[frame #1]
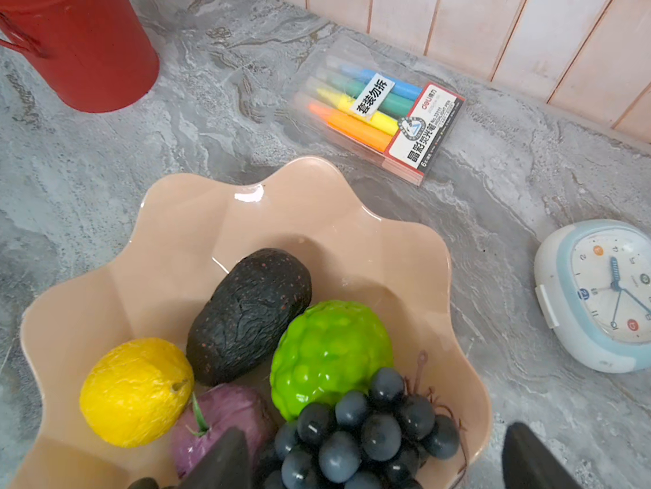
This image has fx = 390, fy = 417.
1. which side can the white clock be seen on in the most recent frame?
Right
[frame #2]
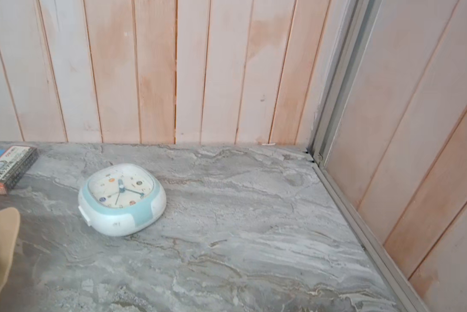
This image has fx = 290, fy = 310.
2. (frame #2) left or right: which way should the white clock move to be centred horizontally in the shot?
Right
